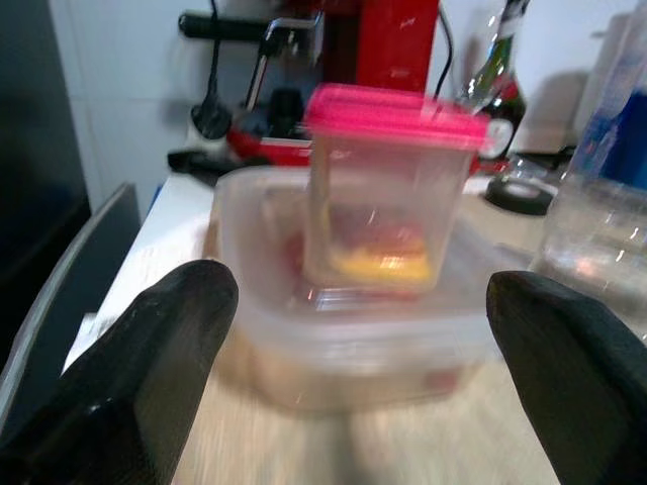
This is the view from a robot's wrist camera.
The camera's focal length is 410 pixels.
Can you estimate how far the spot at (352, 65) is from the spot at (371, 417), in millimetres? 358 millimetres
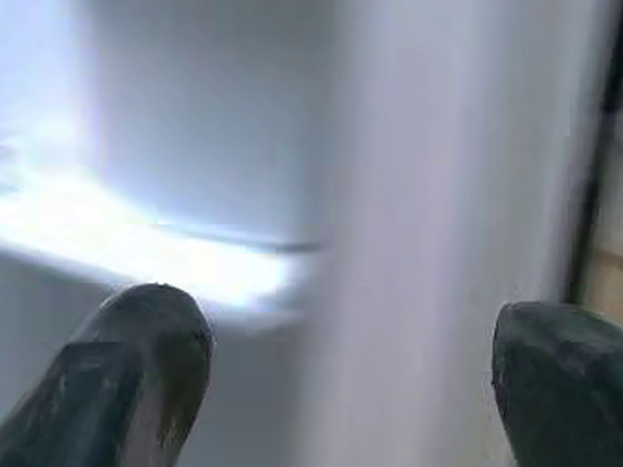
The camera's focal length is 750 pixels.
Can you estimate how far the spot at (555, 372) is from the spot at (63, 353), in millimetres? 53 millimetres
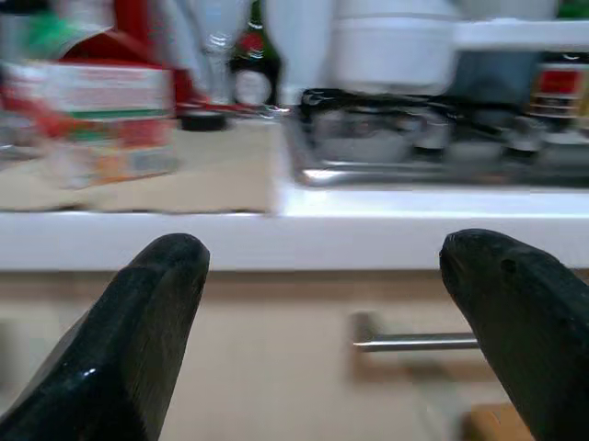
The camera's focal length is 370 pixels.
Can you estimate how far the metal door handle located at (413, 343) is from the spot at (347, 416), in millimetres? 100 millimetres
